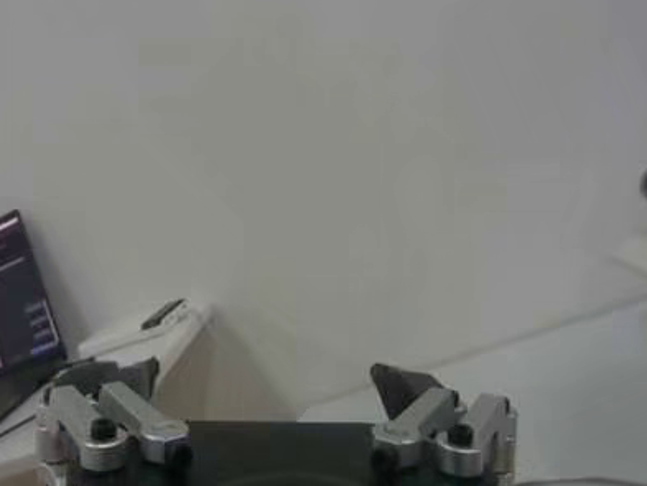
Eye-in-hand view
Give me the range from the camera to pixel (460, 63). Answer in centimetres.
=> 69.7 cm, roughly.
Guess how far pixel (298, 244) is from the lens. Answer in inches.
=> Estimated at 30.3 in.
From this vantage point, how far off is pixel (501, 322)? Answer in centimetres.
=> That's 76.4 cm.
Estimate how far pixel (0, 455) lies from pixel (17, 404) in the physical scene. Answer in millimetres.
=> About 148 mm.
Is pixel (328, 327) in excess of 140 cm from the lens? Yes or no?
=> No
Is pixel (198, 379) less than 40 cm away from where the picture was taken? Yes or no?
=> No
